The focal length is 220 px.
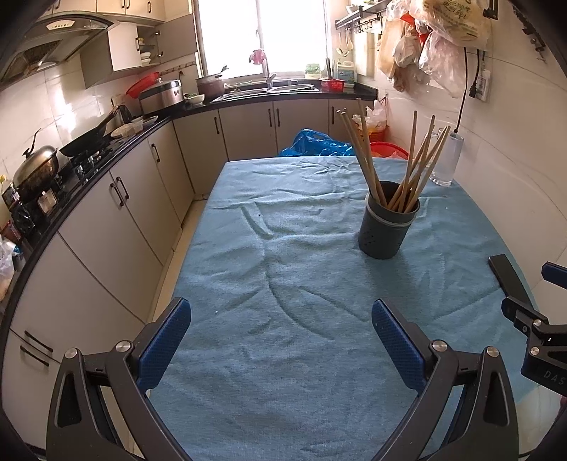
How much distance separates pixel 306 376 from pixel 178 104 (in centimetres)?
169.7

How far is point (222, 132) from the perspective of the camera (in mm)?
1360

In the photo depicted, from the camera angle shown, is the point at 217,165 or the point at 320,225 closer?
the point at 320,225

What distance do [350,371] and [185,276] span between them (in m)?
0.275

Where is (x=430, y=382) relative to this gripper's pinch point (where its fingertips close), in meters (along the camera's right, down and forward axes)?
(0.048, 0.013, -0.084)

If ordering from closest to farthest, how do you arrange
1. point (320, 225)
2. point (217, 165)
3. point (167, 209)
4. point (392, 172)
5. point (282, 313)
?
point (282, 313), point (320, 225), point (392, 172), point (167, 209), point (217, 165)

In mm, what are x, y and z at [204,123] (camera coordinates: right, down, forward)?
(-535, -781, 1297)

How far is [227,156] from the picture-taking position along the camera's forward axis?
149.3 centimetres

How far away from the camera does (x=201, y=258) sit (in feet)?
1.140

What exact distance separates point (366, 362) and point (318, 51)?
6.967 ft

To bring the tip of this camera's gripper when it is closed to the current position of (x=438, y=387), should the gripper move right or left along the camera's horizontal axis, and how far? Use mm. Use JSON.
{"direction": "right", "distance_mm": 50}

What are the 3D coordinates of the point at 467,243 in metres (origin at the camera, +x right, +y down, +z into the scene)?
(0.385, 0.014, 0.329)

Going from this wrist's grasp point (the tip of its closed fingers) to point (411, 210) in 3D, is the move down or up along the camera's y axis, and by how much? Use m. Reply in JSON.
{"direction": "up", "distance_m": 0.073}

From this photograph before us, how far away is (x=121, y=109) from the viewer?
1.091 meters

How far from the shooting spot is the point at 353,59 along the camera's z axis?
1.249 metres

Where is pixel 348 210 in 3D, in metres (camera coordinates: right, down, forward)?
(0.132, -0.051, 0.416)

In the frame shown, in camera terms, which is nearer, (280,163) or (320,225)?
(320,225)

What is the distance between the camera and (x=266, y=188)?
1.599ft

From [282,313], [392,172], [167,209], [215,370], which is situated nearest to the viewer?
[215,370]

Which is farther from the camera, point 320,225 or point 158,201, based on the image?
point 158,201

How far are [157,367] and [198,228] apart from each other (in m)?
0.357

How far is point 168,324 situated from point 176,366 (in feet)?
0.650

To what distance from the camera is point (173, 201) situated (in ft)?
4.485

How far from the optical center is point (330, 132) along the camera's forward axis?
1369 millimetres

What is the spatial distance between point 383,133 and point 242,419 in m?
1.443

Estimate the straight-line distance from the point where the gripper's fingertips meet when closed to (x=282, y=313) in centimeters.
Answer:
15.8

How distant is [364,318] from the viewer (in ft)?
0.851
